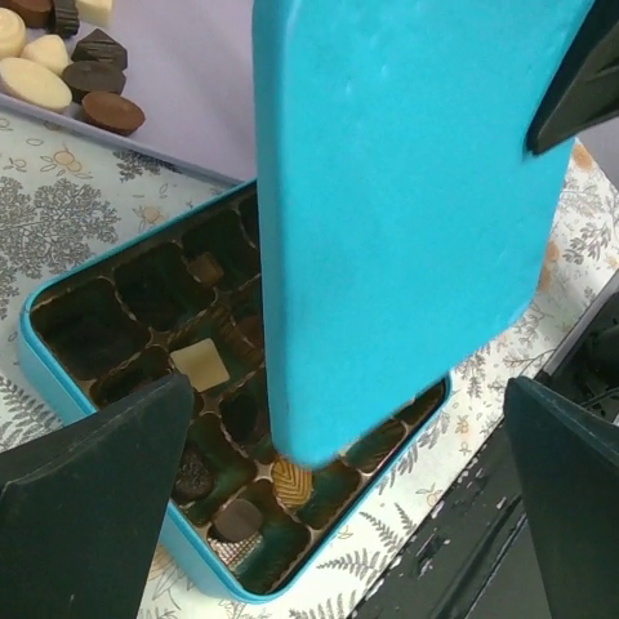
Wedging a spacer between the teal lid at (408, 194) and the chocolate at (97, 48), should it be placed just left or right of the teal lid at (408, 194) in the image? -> left
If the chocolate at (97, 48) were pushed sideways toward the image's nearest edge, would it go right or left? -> left
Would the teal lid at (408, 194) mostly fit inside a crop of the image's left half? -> no
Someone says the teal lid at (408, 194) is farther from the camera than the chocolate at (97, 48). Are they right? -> no
